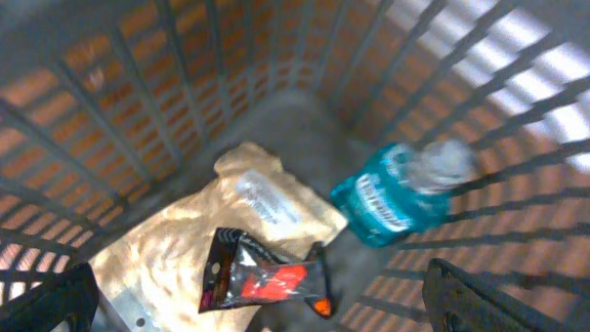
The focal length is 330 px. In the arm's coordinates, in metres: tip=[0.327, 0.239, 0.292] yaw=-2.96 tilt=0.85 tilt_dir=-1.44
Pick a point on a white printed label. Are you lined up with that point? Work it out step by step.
White printed label: at (265, 198)
Going straight down, the gripper lands at: (245, 294)
Gap right in the image ~ 0.020 m
Gap up in the image ~ 0.099 m
Image right, in the arm's axes = (cos(yaw), sin(yaw)) = (cos(-2.96), sin(-2.96)) = (-0.984, -0.181)
Image up, in the arm's axes = (-sin(yaw), cos(yaw)) = (0.181, -0.984)
Move = gap right * image right + gap up * image up = 0.020 * (-0.984, -0.181) + 0.099 * (0.181, -0.984) = (-0.002, -0.101) m
Goal = tip + move = (0.327, 0.239) + (-0.002, -0.101) = (0.325, 0.138) m
Length of the move = sqrt((-0.002)**2 + (-0.101)**2) = 0.101 m
Lined up (within 0.02 m)? 0.101 >= 0.02, so no
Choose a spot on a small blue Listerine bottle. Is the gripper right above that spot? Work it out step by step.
Small blue Listerine bottle: at (390, 200)
Going straight down, the gripper lands at: (245, 294)
Gap right in the image ~ 0.119 m
Gap up in the image ~ 0.073 m
Image right, in the arm's axes = (cos(yaw), sin(yaw)) = (cos(-2.96), sin(-2.96)) = (-0.984, -0.181)
Image up, in the arm's axes = (-sin(yaw), cos(yaw)) = (0.181, -0.984)
Move = gap right * image right + gap up * image up = 0.119 * (-0.984, -0.181) + 0.073 * (0.181, -0.984) = (-0.104, -0.093) m
Goal = tip + move = (0.327, 0.239) + (-0.104, -0.093) = (0.223, 0.146) m
Length of the move = sqrt((-0.104)**2 + (-0.093)**2) = 0.140 m
Lined up (within 0.02 m)? 0.140 >= 0.02, so no
